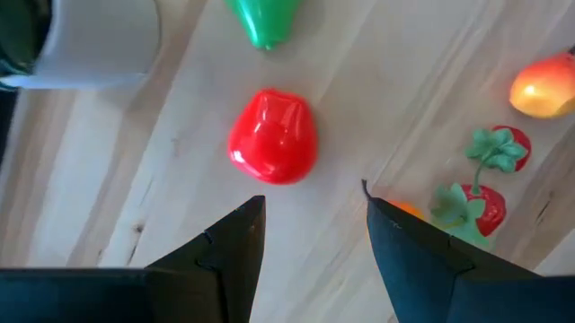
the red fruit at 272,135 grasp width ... 2.1in
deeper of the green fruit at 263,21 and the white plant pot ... the green fruit
